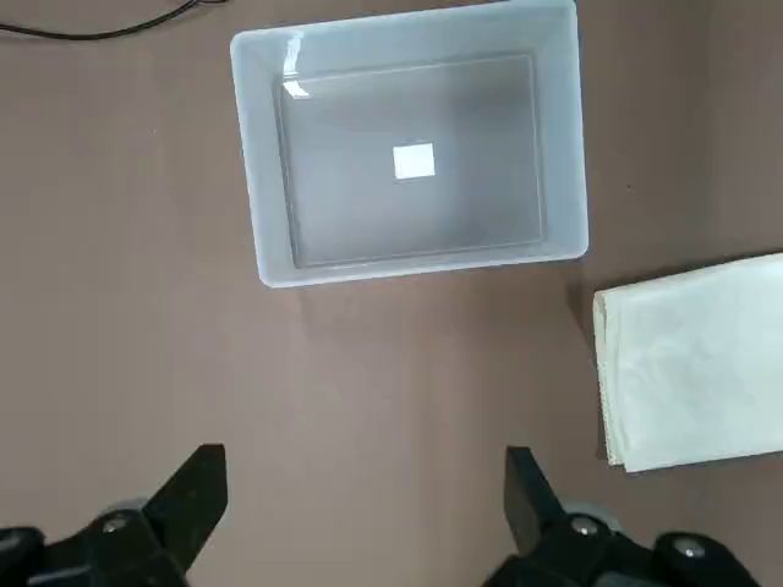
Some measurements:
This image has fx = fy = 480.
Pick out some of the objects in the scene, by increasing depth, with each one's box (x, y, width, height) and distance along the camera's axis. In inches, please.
1. clear plastic bin: [231, 0, 357, 286], 21.6 in
2. folded white cloth: [593, 254, 190, 218], 22.1 in

